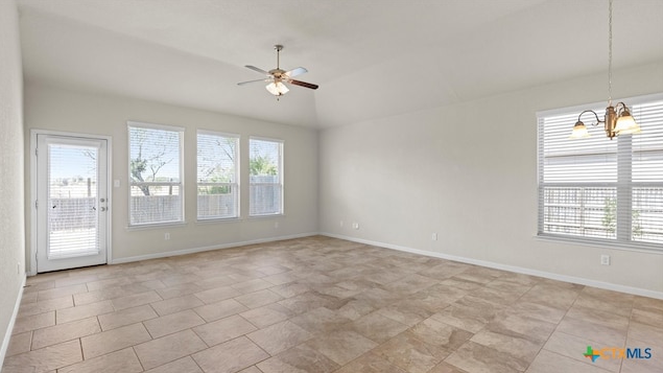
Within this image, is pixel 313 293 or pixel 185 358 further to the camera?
pixel 313 293

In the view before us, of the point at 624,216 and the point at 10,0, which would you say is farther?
the point at 624,216

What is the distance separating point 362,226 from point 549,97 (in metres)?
4.21

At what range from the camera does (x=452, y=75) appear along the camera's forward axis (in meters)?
4.96

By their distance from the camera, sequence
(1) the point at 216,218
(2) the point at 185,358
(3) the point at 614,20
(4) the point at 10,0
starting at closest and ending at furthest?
1. (2) the point at 185,358
2. (4) the point at 10,0
3. (3) the point at 614,20
4. (1) the point at 216,218

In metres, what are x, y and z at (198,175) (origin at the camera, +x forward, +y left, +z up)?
(6.26, 2.65, 0.23)

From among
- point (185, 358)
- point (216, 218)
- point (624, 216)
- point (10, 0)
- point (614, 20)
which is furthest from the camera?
point (216, 218)

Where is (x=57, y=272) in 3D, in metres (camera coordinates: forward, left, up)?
(4.76, 4.15, -1.30)

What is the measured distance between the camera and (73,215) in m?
4.94

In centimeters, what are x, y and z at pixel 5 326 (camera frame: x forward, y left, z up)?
(258, 268, -115)

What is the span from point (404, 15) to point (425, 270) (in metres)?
3.59

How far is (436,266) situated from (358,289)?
1770mm

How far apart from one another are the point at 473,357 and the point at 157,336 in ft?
8.70

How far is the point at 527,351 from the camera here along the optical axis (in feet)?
8.36

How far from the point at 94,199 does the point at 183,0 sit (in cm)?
365

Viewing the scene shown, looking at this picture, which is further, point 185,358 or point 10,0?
point 10,0

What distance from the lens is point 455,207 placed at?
559cm

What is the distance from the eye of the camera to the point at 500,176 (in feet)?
16.5

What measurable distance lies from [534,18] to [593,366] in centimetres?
355

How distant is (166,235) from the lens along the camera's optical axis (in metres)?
5.82

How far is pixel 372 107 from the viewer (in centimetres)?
646

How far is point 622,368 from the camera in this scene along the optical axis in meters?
2.35

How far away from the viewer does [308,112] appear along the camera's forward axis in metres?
7.25
